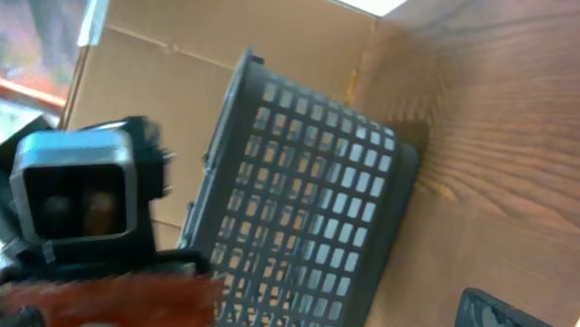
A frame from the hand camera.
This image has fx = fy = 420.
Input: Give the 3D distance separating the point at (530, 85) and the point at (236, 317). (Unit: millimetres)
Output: 426mm.
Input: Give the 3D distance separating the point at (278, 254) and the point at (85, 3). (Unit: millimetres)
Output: 702mm.
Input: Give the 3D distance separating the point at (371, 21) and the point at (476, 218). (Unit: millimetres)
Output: 642mm.
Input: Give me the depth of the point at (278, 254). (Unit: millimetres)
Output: 542mm.
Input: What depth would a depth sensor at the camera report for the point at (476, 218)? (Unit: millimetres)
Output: 456mm.
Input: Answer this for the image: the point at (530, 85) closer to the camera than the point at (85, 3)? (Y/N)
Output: Y.
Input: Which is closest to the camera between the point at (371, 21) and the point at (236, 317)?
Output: The point at (236, 317).
